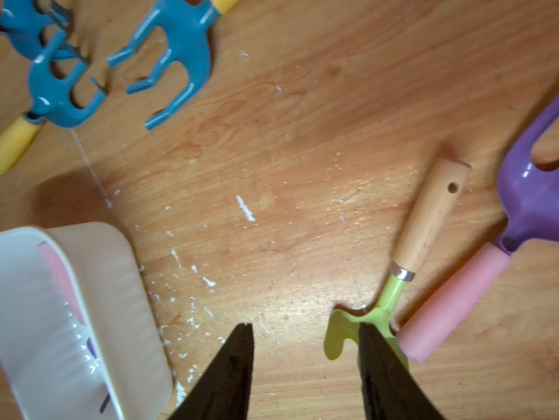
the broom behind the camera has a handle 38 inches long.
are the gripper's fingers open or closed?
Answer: they're open, with a gap between them.
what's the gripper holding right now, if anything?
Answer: it doesn't seem to be holding anything.
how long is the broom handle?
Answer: 38 inches
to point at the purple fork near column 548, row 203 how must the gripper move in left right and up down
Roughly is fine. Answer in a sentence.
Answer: 161mm right and 18mm up should do it.
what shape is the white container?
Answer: it's a box shape with rounded corners.
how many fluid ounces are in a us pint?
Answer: there are 16 fluid ounces in a us pint.
